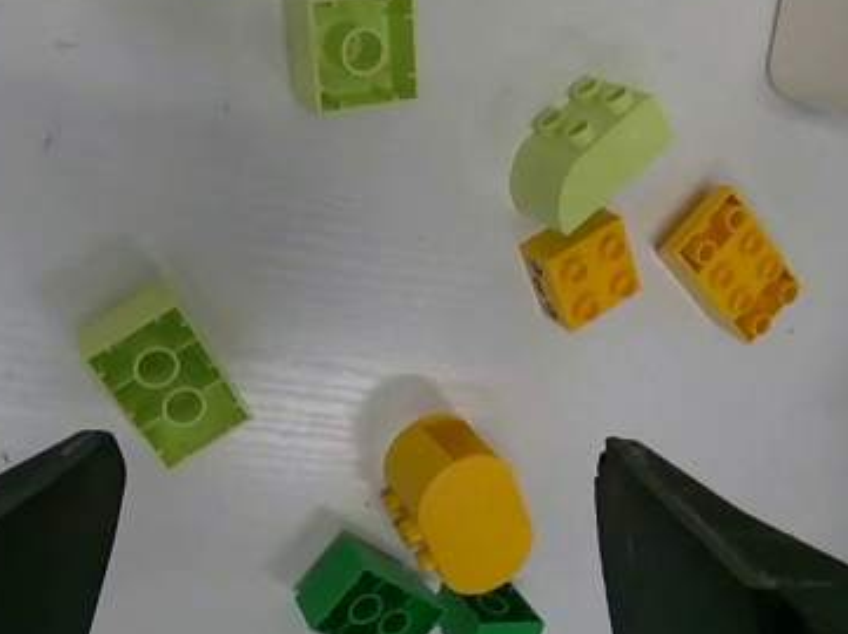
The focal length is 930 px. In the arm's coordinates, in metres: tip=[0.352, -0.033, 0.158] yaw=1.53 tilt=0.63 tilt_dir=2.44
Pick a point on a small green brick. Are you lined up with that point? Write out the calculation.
Small green brick: pixel (362, 602)
Spot straight below the gripper: (161, 231)
Offset right in the picture ≈ 0.058 m
Offset up in the picture ≈ -0.143 m
Picture right, in the arm's axes = (cos(yaw), sin(yaw)) = (cos(1.53), sin(1.53)) = (0.041, 0.999)
Picture up, in the arm's axes = (-sin(yaw), cos(yaw)) = (-0.999, 0.041)
Move = offset right · picture right + offset up · picture up = 0.058 · (0.041, 0.999) + (-0.143) · (-0.999, 0.041) = (0.145, 0.052) m
Goal = tip + move = (0.352, -0.033) + (0.145, 0.052) = (0.497, 0.019) m
Distance to move = √(0.145² + 0.052²) = 0.154 m
Lined up (within 0.02 m)? 0.154 ≥ 0.02, so no
